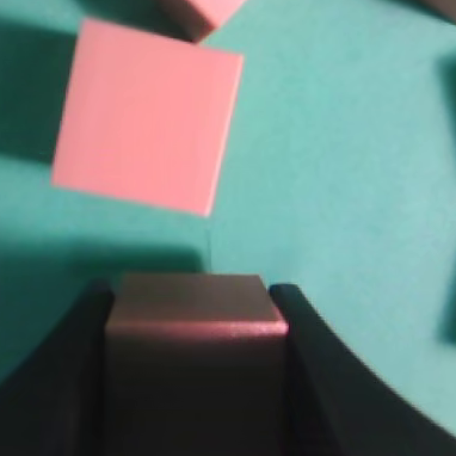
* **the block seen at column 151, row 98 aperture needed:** 2.9 cm
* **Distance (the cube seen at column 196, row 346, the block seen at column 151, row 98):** 4.3 cm
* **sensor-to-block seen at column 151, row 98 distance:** 10.4 cm
